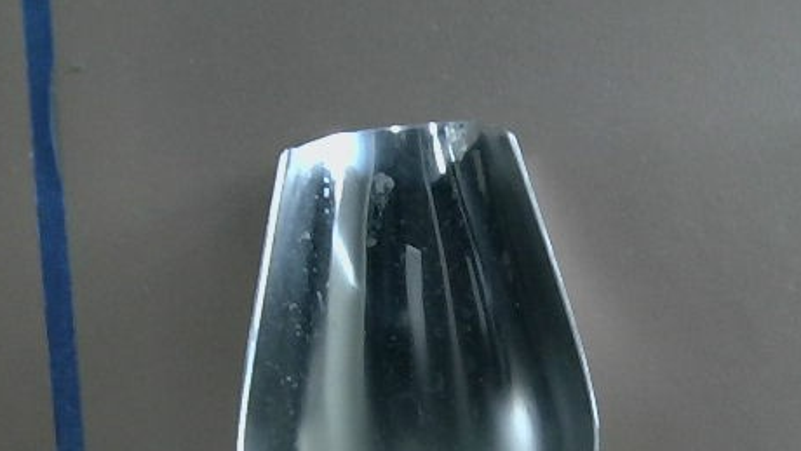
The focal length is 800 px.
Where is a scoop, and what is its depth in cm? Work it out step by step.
Pixel: (417, 427)
Opposite edges: (239, 442), (596, 442)
Apparent span = 596 - 239 = 357 px
Real span: about 11.1 cm
Depth = focal length * real span / apparent span = 800 * 11.1 / 357 = 24.9 cm
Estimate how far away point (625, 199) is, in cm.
25.6
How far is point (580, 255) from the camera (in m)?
0.256
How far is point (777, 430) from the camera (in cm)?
25.4
